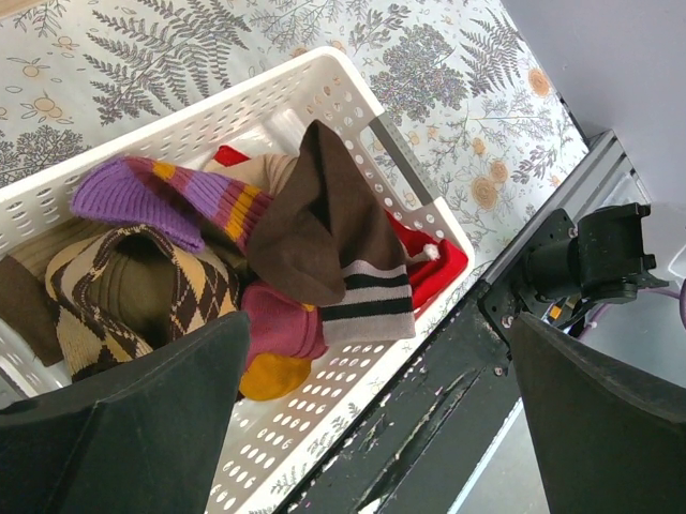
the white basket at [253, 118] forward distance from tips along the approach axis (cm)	24
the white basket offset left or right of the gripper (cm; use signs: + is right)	-10
